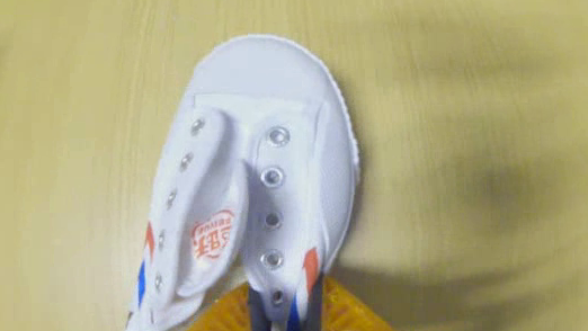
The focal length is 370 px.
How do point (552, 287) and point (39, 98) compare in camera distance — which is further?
point (39, 98)

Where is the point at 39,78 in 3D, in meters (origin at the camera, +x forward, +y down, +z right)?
(0.244, -0.079, -0.209)

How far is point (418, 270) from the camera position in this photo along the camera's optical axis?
0.188 metres

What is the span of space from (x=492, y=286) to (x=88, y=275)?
0.250 m

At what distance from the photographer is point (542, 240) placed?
182 mm

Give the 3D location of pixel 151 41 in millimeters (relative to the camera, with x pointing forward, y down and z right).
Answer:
(236, -101, -102)

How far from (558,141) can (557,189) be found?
0.118 ft

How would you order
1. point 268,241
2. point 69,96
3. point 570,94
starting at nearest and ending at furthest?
point 268,241 → point 570,94 → point 69,96

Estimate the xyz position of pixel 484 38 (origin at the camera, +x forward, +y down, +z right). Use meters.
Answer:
(0.212, -0.096, 0.129)

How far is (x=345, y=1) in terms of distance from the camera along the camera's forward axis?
22.7 cm

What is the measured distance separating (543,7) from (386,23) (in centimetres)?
13.5

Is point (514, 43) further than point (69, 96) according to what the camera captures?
No

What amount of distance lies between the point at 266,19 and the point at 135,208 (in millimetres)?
165

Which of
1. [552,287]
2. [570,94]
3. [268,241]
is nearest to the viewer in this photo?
[268,241]

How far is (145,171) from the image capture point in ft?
0.718

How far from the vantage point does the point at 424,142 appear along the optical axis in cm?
20.3

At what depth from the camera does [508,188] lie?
7.54 inches

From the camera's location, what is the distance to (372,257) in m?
0.193

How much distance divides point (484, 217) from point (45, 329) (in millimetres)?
311

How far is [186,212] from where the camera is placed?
0.497ft

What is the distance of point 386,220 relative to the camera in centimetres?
19.6

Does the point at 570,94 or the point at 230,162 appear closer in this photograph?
the point at 230,162

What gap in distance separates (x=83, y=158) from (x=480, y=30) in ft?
0.950
